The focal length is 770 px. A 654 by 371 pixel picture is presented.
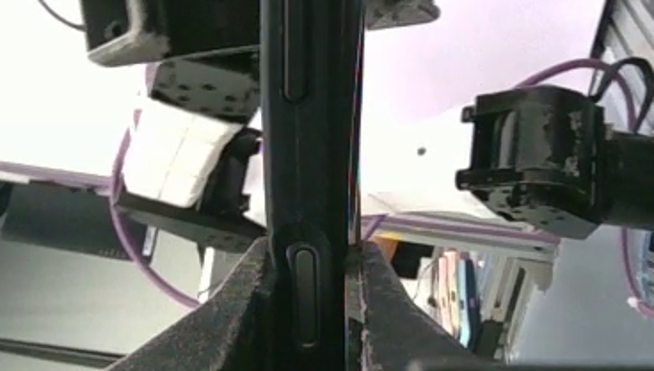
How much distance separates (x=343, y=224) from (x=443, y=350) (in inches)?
1.29

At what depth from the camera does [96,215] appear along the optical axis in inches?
40.06

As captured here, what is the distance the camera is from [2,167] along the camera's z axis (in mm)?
907

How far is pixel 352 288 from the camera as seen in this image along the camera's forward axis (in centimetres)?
11.3

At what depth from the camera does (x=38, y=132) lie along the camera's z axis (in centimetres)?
89.5

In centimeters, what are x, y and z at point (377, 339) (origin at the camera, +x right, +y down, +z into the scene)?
(0.6, 1.8, 9.2)

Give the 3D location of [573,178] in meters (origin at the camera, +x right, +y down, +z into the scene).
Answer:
(0.145, -0.004, 0.450)

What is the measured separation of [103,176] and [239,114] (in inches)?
20.44

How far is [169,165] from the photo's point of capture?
1.702 ft

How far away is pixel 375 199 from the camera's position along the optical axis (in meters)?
0.533

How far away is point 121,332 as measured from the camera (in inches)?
129.22

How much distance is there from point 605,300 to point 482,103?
0.261 m

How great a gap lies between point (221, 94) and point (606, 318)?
413 millimetres

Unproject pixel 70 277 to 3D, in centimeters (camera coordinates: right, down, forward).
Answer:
(-114.6, 41.1, 349.7)

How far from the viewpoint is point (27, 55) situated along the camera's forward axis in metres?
0.843

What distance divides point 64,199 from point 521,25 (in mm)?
609

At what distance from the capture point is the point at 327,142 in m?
0.112

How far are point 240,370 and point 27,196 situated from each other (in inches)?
39.06
